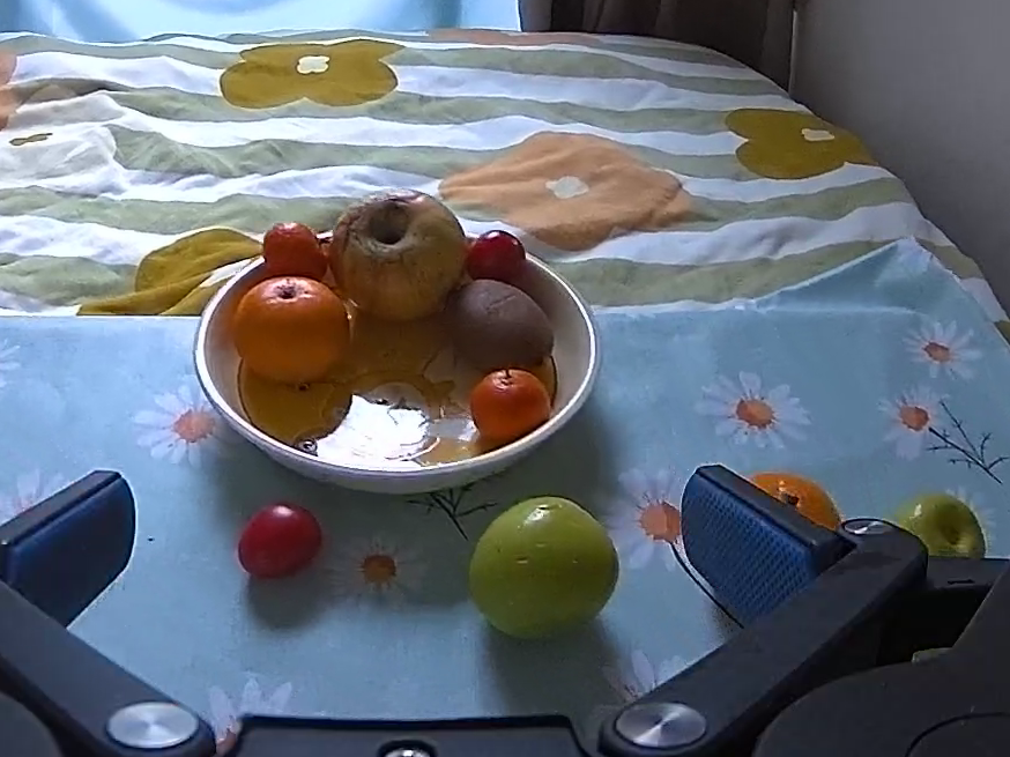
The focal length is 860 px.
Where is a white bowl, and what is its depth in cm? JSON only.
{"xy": [578, 360], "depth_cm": 41.6}
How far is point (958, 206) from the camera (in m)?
1.04
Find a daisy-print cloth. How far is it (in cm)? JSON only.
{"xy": [873, 380], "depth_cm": 43.4}
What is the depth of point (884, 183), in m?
0.93
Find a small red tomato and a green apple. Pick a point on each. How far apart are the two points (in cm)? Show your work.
Small red tomato: pixel (282, 537), depth: about 32.9 cm
Green apple: pixel (546, 563), depth: about 29.3 cm
Difference across the image: about 9.9 cm
Depth difference = 32.9 - 29.3 = 3.6 cm
Distance = sqrt(difference across the image^2 + depth difference^2) = sqrt(9.9^2 + 3.6^2) = 10.5 cm
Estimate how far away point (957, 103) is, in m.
1.02
